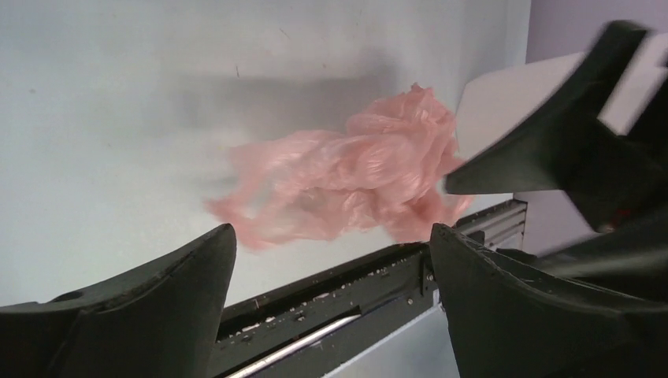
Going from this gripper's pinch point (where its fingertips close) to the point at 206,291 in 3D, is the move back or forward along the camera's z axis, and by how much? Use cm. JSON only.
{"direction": "back", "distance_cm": 3.5}

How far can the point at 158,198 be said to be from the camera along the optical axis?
29.5 centimetres

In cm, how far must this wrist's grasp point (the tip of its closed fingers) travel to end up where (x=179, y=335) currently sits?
7.3

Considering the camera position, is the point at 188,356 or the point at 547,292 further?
the point at 188,356

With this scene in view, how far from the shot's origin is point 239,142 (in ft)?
1.09

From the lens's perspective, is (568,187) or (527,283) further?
(568,187)

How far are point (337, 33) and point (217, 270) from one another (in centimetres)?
33.8

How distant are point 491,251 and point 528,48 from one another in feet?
2.67

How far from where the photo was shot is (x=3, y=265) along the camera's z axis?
0.24m

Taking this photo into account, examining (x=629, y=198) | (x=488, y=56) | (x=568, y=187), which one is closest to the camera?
(x=629, y=198)

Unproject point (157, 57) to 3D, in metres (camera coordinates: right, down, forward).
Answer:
(-0.147, -0.109, 0.276)

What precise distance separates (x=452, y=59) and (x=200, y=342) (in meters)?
0.55

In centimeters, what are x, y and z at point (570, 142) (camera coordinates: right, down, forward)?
(13.6, -2.8, 19.4)

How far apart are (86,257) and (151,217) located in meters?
0.06

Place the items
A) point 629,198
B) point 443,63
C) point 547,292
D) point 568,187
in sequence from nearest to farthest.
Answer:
point 547,292
point 629,198
point 568,187
point 443,63

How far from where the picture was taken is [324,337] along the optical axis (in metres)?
0.45

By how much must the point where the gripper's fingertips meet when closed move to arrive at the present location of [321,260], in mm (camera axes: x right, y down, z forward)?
(-17, 70, 277)

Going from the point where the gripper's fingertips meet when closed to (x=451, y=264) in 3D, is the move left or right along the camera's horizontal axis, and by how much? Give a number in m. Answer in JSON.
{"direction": "right", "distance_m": 0.043}

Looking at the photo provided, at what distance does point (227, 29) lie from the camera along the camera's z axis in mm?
308

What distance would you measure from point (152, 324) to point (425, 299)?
1.854 ft

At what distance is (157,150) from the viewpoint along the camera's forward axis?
0.29 metres

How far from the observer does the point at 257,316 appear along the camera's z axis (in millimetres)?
381

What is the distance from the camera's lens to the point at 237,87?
0.32 meters

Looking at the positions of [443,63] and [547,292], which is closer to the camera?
[547,292]

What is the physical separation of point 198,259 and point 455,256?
0.282 ft

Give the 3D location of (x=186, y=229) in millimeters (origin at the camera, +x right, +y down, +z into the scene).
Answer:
(-139, 37, 314)

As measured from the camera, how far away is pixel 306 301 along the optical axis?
1.382ft
